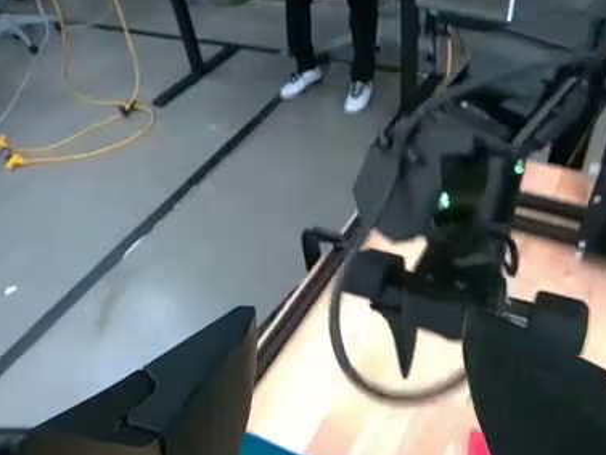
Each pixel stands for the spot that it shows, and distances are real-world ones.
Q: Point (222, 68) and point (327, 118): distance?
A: About 0.96 m
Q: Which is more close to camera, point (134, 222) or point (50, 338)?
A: Point (50, 338)
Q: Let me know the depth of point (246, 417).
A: About 0.09 m
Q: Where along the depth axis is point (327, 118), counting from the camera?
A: About 2.73 m
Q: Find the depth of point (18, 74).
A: About 3.62 m
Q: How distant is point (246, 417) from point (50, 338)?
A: About 2.07 m
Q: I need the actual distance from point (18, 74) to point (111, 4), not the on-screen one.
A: About 1.18 m
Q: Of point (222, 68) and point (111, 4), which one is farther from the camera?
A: Point (111, 4)
